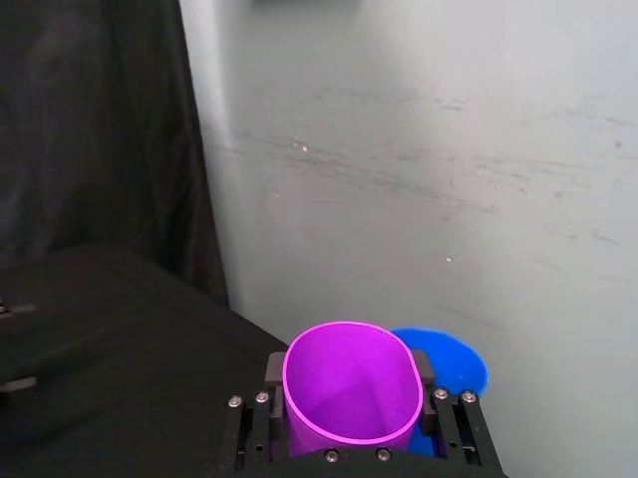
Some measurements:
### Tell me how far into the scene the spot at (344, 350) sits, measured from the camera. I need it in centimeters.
16.5 cm.

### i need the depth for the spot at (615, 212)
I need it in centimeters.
47.2 cm.

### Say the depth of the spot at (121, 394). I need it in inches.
16.3 in.

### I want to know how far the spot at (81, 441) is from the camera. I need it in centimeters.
36.0 cm.

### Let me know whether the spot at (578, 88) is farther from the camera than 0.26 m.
Yes.

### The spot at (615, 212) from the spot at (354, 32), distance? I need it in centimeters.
45.7 cm.

